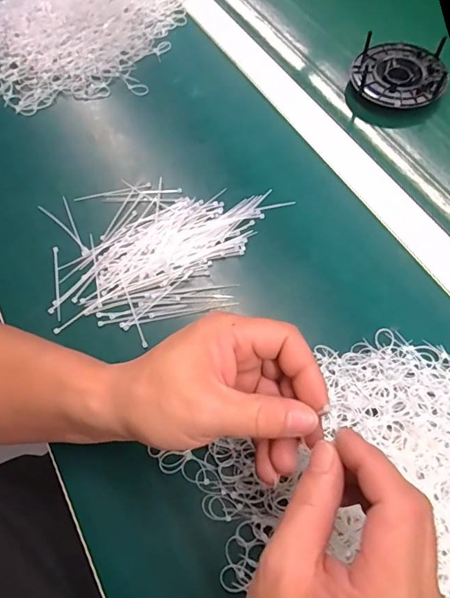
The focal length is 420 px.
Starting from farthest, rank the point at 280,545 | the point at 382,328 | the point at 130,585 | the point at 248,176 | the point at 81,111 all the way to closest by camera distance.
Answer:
the point at 81,111 → the point at 248,176 → the point at 382,328 → the point at 130,585 → the point at 280,545

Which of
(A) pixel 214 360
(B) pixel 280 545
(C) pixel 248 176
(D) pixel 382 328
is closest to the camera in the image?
(B) pixel 280 545

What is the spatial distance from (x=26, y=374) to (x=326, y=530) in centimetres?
20.0

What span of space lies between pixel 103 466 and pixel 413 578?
0.220 meters

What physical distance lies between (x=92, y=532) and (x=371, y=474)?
20.8cm

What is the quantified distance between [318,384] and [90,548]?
198 mm

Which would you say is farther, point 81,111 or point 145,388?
point 81,111

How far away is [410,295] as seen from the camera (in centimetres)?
36.0

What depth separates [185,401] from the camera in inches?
8.79

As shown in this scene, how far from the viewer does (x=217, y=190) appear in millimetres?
420

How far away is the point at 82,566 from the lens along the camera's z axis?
0.304m

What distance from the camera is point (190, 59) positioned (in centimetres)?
51.3

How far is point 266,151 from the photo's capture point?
1.470 ft

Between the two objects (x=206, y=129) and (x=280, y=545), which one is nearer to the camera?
(x=280, y=545)

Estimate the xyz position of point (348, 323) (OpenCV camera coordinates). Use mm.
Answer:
(104, 21, 353)

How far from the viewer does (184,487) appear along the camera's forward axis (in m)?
0.307

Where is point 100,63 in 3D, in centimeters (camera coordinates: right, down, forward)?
(-15.0, -28.5, 51.1)

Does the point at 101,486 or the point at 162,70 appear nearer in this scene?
the point at 101,486

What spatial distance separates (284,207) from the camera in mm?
409

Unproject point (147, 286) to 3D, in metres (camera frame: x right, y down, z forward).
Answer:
(-0.070, -0.011, 0.377)

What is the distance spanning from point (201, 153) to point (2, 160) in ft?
0.769

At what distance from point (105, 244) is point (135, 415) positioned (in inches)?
8.42

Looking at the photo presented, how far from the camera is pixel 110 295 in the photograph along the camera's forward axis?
37.6cm
